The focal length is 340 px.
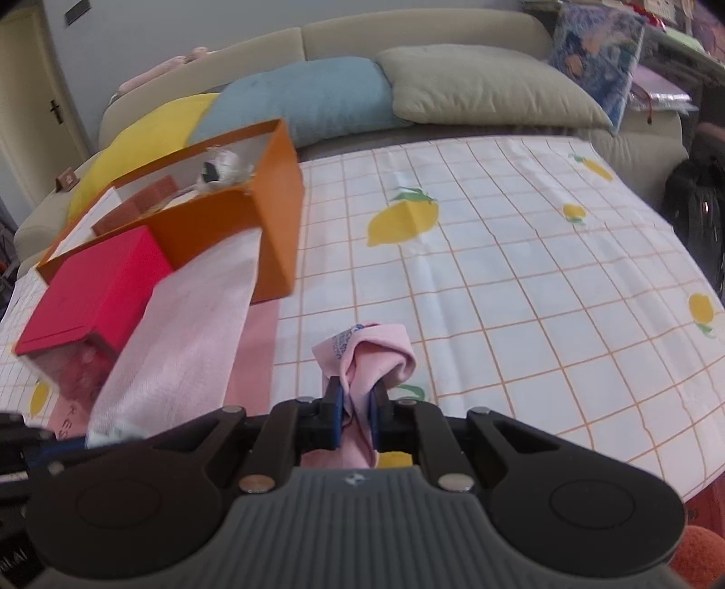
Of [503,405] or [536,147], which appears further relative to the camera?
[536,147]

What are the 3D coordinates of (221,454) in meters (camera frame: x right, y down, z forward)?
(-0.030, 0.033, 0.065)

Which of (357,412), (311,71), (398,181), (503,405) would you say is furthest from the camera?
(311,71)

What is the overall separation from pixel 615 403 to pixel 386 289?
0.696 feet

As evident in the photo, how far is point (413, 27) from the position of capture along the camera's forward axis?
35.29 inches

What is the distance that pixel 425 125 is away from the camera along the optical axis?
543 millimetres

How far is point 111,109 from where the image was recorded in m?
0.99

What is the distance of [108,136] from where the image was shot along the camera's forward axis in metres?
1.03

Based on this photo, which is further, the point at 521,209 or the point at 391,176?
the point at 391,176

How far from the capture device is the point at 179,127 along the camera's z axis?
599mm

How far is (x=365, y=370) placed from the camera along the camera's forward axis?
0.14 m

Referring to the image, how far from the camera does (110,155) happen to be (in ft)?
1.96

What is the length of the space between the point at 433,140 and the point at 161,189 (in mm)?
454

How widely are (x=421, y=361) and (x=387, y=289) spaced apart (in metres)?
0.08

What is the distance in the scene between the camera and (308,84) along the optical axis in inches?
21.61

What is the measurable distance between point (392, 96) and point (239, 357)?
1.685 feet

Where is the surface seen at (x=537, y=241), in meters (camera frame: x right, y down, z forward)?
(0.182, -0.066, 0.307)

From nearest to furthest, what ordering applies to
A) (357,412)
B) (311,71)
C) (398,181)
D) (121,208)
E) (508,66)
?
(357,412) → (121,208) → (398,181) → (508,66) → (311,71)

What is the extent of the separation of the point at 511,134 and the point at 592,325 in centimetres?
45.2

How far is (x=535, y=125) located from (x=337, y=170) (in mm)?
391

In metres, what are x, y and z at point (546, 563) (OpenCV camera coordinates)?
(0.026, 0.036, 0.032)

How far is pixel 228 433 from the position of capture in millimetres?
73

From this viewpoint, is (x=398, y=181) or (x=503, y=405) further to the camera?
(x=398, y=181)
